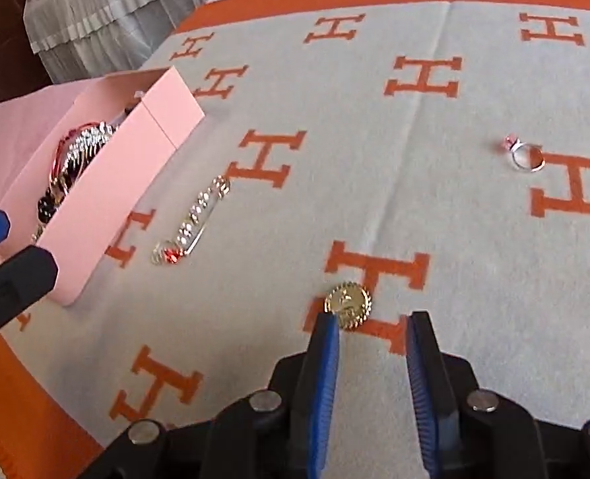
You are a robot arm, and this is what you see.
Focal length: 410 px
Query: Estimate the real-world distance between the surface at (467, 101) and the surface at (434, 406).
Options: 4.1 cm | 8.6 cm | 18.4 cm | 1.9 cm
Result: 18.4 cm
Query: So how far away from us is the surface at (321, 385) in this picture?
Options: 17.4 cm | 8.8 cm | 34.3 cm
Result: 8.8 cm
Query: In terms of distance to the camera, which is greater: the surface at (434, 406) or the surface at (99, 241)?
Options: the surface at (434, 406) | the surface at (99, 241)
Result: the surface at (99, 241)
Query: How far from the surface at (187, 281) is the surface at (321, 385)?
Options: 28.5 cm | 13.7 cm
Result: 13.7 cm
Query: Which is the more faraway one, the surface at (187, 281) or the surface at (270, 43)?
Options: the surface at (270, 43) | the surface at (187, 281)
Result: the surface at (270, 43)
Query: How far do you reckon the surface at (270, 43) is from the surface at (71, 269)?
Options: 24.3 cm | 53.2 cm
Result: 24.3 cm
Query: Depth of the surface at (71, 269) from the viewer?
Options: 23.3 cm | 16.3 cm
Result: 23.3 cm
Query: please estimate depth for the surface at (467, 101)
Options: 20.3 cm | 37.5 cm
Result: 20.3 cm
